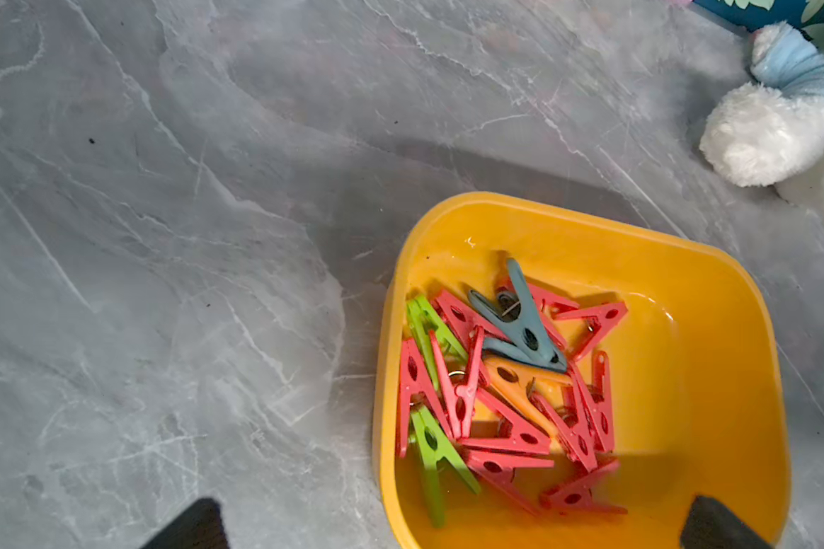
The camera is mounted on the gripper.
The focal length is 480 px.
If the photo were cut vertically halfway between the red clothespin at (568,496) and the green clothespin at (437,449), would the green clothespin at (437,449) be on the left or right piece? Answer: Left.
A curtain drawn sideways across the camera's view hides the green clothespin at (437,449) sooner than the red clothespin at (568,496). Was it drawn from the right or left? Answer: Left.
